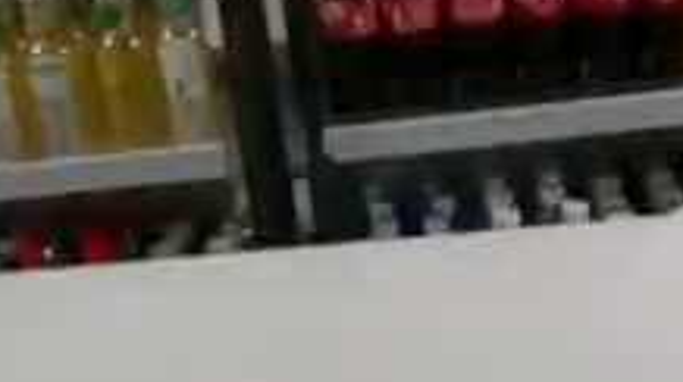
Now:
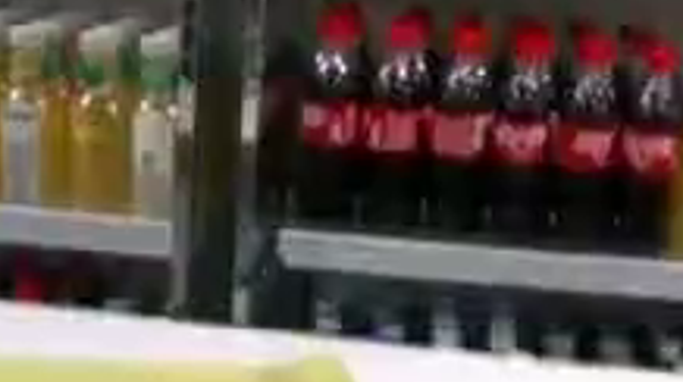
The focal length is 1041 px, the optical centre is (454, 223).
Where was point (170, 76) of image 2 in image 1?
[187, 0]
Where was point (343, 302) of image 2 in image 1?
[391, 183]
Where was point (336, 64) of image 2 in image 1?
out of view
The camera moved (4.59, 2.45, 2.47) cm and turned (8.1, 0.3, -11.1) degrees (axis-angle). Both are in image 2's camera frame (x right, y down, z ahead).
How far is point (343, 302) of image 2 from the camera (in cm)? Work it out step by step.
Match in image 1: (391, 183)
Lens distortion: small
Without the rotation = (391, 183) rotated by (-8.1, -0.3, 11.1) degrees = (380, 318)
Disparity in x = 380 - 343 = 37 px
Pixels from centre = 380 - 454 = -74 px
Depth = (focal length * move right - pixels from centre * move ahead) / disparity = (1041 * 4.59 - (-74) * 2.47) / 37 = (4778.19 - (-182.78)) / 37 = 4960.97 / 37 = 134.1 cm
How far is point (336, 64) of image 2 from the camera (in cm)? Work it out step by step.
Match in image 1: out of view, so can't triangulate
Depth ≈ 111.7 cm
